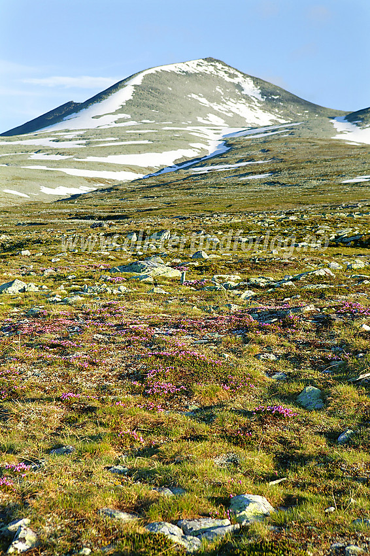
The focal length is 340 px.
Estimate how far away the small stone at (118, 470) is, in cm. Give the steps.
Opposite edges: (108, 470), (128, 470)
Real size ≈ 38.7 cm
Size in the image = 128 − 108 = 20 px
Depth = focal length × real size ÷ size in the image = 340 × 38.7 ÷ 20 = 657.9 cm
